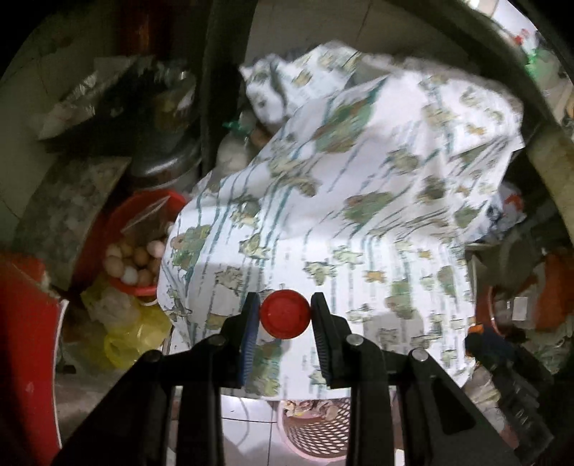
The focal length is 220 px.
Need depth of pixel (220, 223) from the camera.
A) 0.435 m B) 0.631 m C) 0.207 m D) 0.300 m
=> D
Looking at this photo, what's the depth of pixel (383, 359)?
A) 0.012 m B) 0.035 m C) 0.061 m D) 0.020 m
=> C
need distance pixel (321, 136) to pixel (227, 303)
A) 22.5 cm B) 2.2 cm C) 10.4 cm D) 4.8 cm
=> A
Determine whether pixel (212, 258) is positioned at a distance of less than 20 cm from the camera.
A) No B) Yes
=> A
